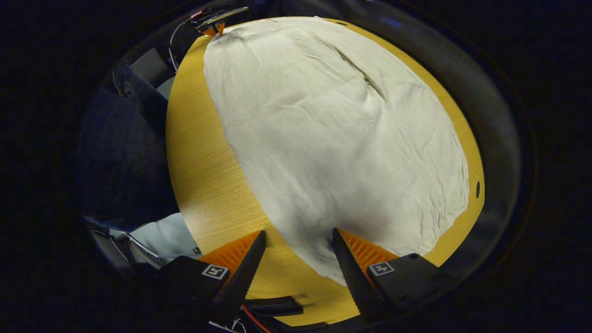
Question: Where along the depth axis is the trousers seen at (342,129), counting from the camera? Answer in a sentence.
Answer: As far as I can tell, the trousers seen at (342,129) are 6.3 in from the camera.

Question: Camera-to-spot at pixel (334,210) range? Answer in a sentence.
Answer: The scene depth at the spot at pixel (334,210) is 5.9 in.

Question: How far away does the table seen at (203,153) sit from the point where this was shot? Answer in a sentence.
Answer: The distance from the camera to the table seen at (203,153) is 6.1 in.

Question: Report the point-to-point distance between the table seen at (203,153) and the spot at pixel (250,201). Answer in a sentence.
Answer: The table seen at (203,153) and the spot at pixel (250,201) sit about 3.5 in from each other.

